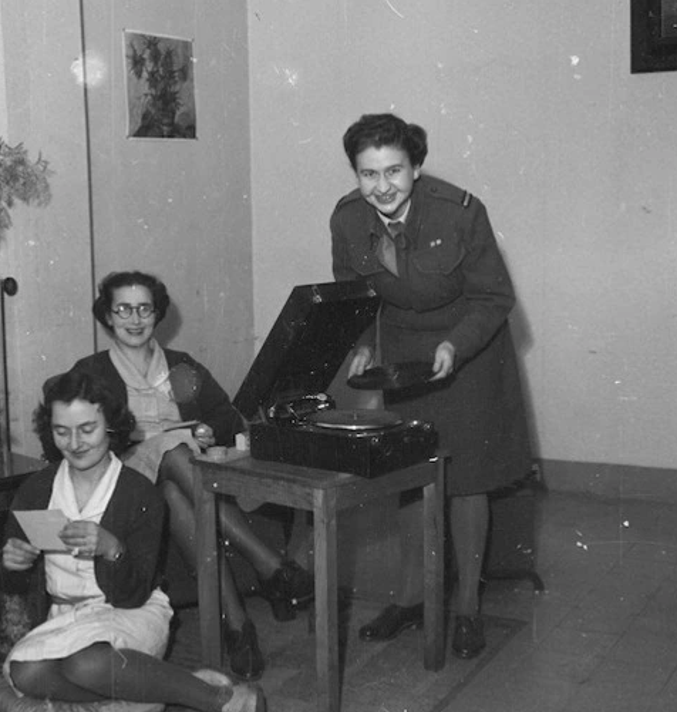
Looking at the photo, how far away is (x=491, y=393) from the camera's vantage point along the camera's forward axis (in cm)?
338

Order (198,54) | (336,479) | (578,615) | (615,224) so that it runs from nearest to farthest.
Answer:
(336,479)
(578,615)
(198,54)
(615,224)

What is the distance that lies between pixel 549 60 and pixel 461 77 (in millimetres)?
375

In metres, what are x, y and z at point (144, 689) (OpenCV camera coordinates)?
(-0.47, 0.81, 2.75)

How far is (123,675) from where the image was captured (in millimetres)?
2729

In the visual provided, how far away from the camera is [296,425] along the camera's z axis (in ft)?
9.61

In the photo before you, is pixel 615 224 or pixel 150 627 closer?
pixel 150 627

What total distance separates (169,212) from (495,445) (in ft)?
5.25

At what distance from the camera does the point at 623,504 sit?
4.80m

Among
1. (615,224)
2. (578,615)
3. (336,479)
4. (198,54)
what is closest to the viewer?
(336,479)

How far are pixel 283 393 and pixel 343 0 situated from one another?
239cm

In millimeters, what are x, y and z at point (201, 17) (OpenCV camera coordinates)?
(-498, -1223, 4230)

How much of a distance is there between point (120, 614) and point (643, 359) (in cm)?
288

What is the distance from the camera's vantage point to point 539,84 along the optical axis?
496 cm

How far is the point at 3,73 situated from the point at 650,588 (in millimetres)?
2630

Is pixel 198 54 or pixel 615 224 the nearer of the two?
pixel 198 54

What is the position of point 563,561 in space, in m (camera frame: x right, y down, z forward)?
(0.81, 0.73, 4.10)

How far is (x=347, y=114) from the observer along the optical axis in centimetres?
488

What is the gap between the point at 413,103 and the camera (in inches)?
197

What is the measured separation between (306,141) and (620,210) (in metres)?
1.37

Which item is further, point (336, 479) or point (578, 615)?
point (578, 615)

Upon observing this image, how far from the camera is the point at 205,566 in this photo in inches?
119

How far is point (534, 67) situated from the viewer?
16.3 ft
